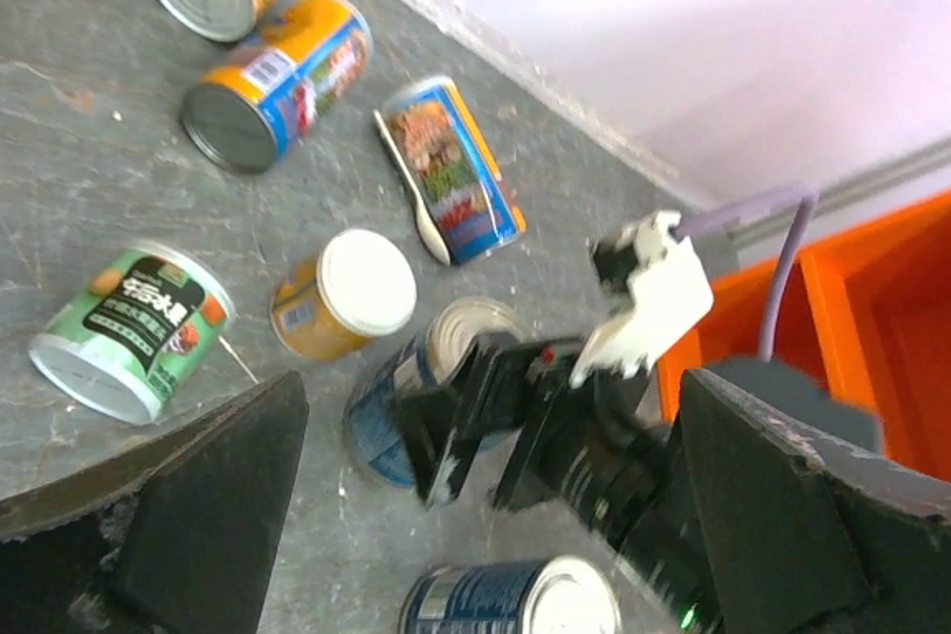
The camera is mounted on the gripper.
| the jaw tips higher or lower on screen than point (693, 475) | higher |
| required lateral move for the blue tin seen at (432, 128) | left |
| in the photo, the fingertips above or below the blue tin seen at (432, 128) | below |
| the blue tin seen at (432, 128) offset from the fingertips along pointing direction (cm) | 34.7 |
